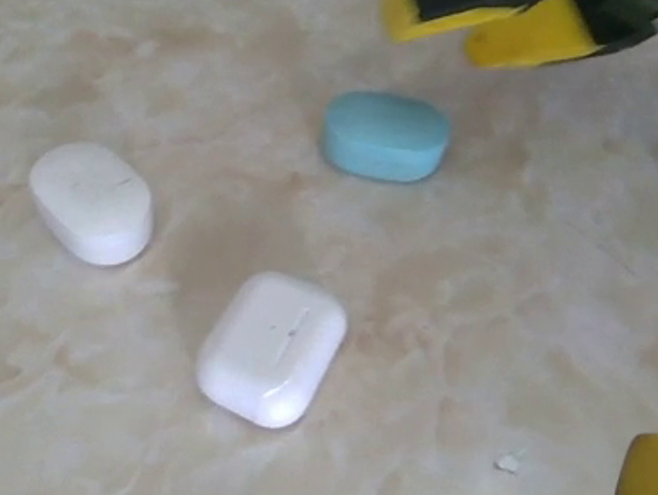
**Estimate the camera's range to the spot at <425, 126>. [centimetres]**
33.4

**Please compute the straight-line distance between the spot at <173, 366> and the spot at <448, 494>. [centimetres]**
10.8

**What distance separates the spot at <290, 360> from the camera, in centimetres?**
25.1

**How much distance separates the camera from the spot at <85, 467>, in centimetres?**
23.9

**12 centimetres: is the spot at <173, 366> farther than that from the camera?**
Yes

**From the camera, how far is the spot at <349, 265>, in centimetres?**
30.9

